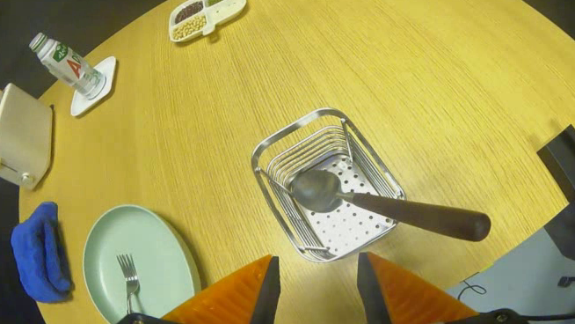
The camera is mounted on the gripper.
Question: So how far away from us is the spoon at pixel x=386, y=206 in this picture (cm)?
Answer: It's roughly 13.2 cm from the lens.

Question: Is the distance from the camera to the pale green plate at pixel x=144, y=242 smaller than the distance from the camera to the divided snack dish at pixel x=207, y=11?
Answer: Yes.

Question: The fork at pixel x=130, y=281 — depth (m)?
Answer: Close to 0.283 m.

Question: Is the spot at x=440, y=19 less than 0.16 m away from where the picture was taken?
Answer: No.

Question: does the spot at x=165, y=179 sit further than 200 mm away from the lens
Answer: Yes.

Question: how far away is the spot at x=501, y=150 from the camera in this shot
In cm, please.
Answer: Around 20.9 cm.

